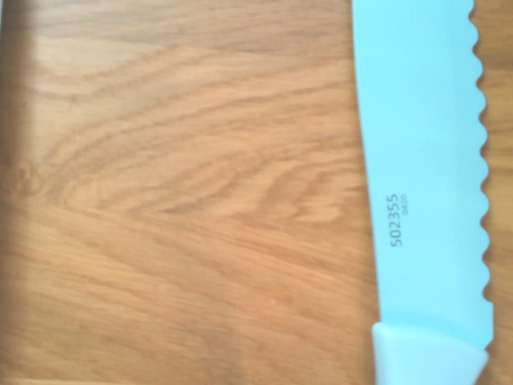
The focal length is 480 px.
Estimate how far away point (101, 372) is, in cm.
13.8
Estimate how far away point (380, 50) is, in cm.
13.9
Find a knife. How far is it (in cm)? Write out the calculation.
Position in the image: (425, 184)
Edge pixels: (370, 195), (481, 188)
Span in pixels = √((481 - 370)² + (195 - 188)²) = 111 px
Real span ≈ 3.1 cm
Depth = focal length × real span / span in pixels = 480 × 3.1 / 111 = 13.4 cm
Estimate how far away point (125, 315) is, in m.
0.139
